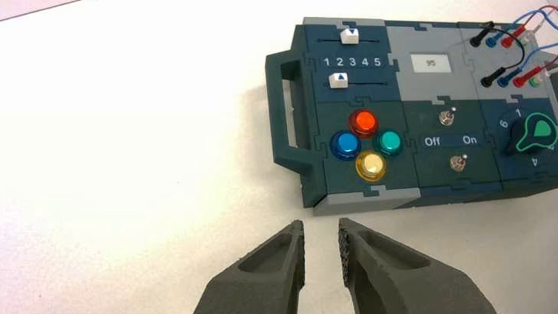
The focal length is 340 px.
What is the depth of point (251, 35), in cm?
45.6
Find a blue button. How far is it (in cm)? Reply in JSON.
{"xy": [344, 142], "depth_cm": 33.7}
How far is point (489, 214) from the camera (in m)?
0.45
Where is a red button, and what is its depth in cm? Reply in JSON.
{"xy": [364, 125], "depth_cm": 34.7}
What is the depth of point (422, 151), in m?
0.36
